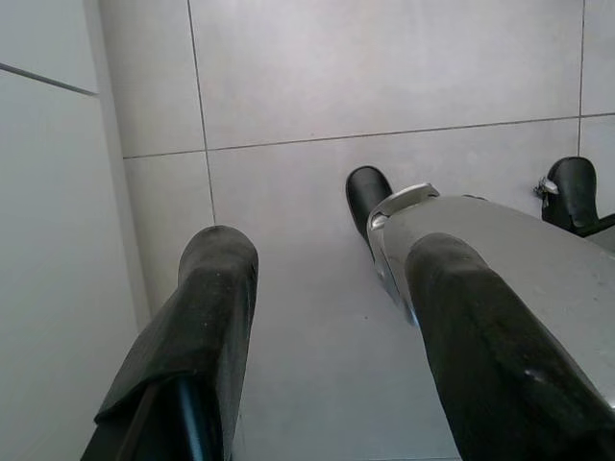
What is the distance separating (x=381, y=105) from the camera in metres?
0.59

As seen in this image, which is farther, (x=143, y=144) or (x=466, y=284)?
(x=143, y=144)

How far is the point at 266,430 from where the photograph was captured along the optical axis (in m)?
0.68

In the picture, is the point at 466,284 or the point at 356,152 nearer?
the point at 466,284

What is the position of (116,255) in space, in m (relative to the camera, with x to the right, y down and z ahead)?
(-0.254, 0.036, 0.510)

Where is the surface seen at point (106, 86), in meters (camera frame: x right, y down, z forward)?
(-0.261, -0.181, 0.497)

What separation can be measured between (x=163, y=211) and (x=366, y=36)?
41.7cm

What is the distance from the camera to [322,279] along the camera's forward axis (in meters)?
0.64

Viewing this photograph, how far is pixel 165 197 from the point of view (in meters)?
0.63

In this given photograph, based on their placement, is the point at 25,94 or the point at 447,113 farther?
the point at 447,113

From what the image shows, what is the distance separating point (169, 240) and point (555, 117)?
63.2 centimetres

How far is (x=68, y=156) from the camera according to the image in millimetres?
431

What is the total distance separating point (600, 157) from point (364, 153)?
13.97 inches

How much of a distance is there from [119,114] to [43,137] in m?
0.24

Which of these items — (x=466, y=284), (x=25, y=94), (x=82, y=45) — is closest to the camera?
(x=466, y=284)

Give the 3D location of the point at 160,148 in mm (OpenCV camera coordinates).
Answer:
(-239, -128, 623)

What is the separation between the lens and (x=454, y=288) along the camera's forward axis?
77mm

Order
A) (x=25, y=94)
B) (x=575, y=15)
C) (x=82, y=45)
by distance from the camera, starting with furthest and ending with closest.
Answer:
(x=575, y=15) → (x=82, y=45) → (x=25, y=94)

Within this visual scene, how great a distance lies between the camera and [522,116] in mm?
587

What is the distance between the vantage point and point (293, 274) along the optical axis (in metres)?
0.64

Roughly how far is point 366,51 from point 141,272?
0.50 m

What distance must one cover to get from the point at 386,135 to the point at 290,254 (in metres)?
0.24

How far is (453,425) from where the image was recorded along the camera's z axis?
0.262ft
